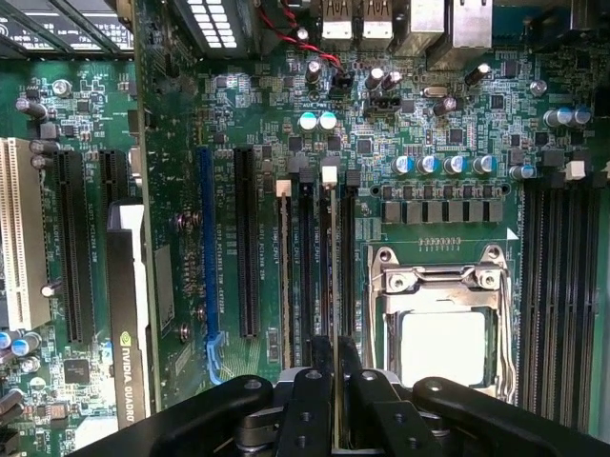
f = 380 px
How far away does the motherboard at [457, 125] sit from the point where this was shot (centimeters)? Return JSON. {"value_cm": 18.4}
Which is further off, the spot at pixel [303, 32] or the spot at pixel [588, 394]? Return JSON. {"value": "spot at pixel [588, 394]"}
Not the pixel distance, the real one: how far is the spot at pixel [597, 248] from the spot at pixel [309, 23] (centimeters)? Return JSON. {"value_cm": 18.2}
Find out if the spot at pixel [539, 98] is farther than 9 cm from the camera
Return JSON. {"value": true}
Give an estimate of the distance between the motherboard at [457, 125] and the spot at pixel [592, 135]. [centimeters] Return JSON. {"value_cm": 7.1}
How far into the scene is the spot at pixel [597, 248], counting from the camera (centimeters)? Return JSON. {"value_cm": 19.0}
At what distance from the camera does the spot at pixel [315, 270] appear (centimeters)? Return JSON. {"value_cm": 18.4}
